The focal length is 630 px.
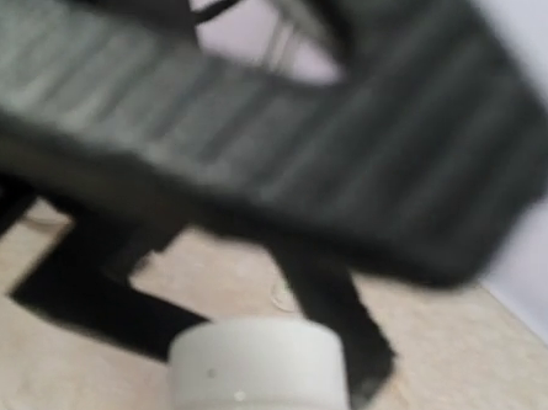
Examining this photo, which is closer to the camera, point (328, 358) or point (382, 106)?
point (382, 106)

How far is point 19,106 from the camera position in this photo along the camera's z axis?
3.7 cm

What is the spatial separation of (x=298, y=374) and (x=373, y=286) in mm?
530

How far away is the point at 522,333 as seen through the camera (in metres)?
0.627

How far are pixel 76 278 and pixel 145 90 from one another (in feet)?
0.325

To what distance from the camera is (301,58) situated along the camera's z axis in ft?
2.930

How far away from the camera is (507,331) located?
621mm

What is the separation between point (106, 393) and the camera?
1.310ft

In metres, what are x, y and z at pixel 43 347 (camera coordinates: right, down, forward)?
(-0.157, 0.098, 0.409)

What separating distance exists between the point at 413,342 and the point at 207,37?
0.484 m

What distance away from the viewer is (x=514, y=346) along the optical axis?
0.602 meters

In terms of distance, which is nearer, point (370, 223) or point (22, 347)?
point (370, 223)

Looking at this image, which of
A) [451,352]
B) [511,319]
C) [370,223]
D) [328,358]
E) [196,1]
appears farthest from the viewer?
[196,1]

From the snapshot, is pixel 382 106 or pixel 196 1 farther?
pixel 196 1

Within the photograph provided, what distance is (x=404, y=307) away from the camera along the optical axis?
59.3 cm

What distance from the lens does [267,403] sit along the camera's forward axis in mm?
81

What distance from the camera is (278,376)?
8.4 cm

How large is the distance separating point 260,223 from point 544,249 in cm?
68.1

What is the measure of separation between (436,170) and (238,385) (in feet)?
0.178

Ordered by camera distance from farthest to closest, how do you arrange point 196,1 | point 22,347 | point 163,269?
1. point 196,1
2. point 163,269
3. point 22,347

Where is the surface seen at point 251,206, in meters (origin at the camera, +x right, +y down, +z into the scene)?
(-0.001, 0.000, 0.037)

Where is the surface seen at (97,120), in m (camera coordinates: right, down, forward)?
(-0.011, -0.005, 0.037)
